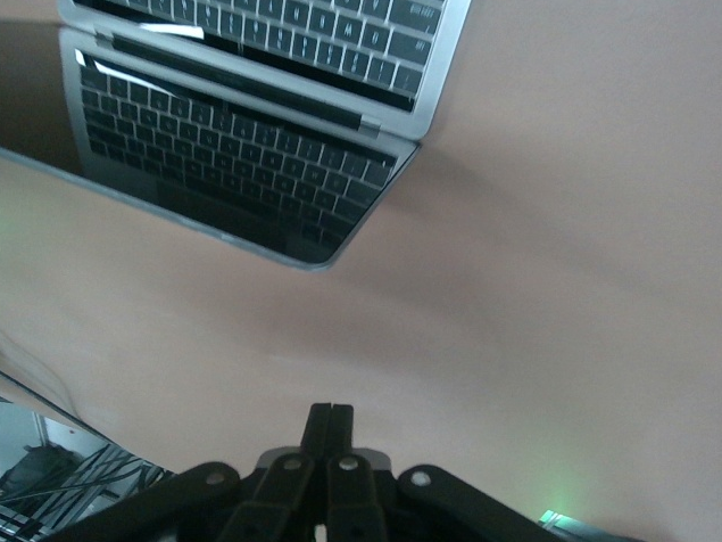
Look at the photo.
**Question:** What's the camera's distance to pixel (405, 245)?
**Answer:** ~36 cm

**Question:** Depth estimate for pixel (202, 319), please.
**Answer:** ~47 cm

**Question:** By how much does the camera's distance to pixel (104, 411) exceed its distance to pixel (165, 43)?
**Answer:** ~28 cm

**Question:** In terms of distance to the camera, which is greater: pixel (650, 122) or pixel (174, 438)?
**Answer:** pixel (174, 438)

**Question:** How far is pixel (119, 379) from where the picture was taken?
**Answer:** ~56 cm

